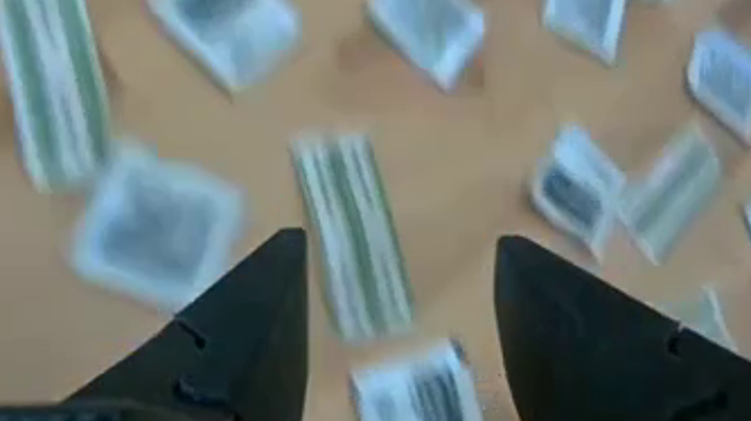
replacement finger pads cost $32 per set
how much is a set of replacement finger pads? A set of replacement finger pads costs $32.
Actual length of the object at pixel (350, 226), please. Give it in centimeters. Just the number. 8.2
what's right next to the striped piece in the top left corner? A blurry whitish square packet is just below it, close to its lower end.
open gripper how much for the object at pixel (350, 226), in centimeters? Just the number. 3.0
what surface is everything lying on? A plain tan tabletop.
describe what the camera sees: A blurry wrist view shows two black gripper fingers over scattered small whitish packets and green-and-white striped pieces.
